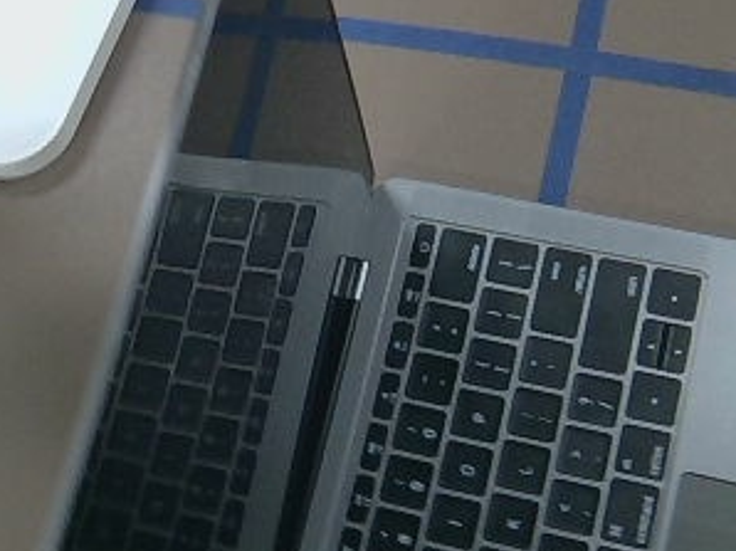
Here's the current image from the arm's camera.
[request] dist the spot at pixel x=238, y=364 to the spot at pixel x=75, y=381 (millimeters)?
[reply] 145
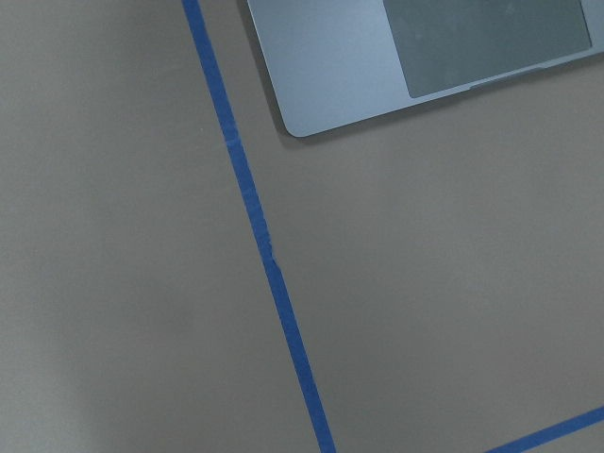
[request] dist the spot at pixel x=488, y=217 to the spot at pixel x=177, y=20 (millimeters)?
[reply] 246
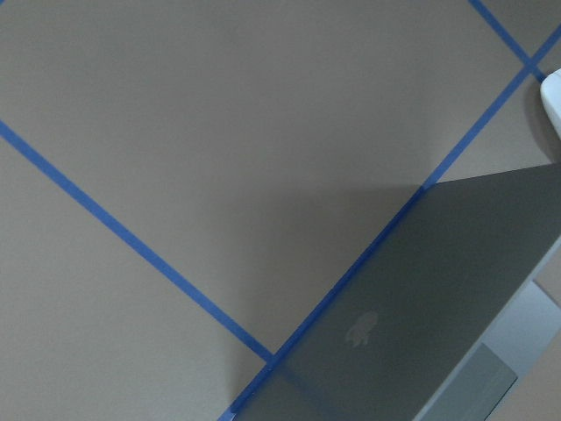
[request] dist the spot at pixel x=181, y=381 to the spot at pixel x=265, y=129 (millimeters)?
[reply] 247
